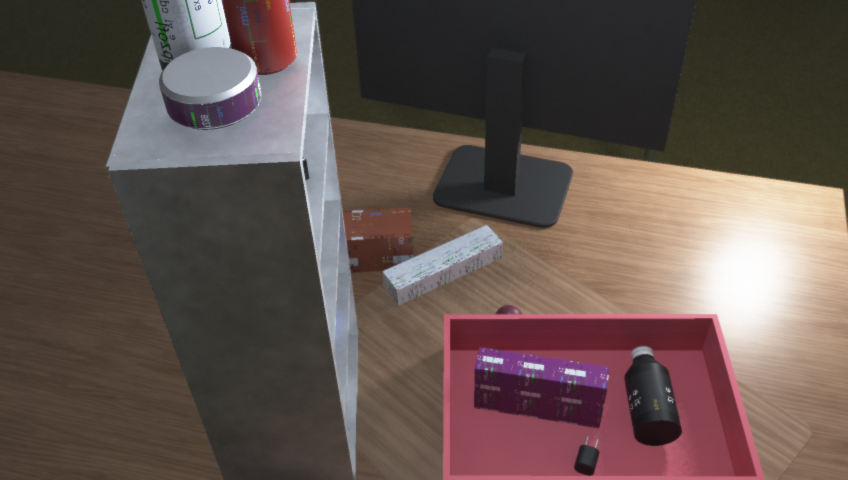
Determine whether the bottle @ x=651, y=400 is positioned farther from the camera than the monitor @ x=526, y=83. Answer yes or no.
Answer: no
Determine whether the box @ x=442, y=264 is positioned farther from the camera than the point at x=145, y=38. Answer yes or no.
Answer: no
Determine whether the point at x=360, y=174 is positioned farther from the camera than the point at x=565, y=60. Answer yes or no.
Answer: yes
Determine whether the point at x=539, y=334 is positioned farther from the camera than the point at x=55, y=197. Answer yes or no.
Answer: no
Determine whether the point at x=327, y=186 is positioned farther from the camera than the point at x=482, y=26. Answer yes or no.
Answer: no
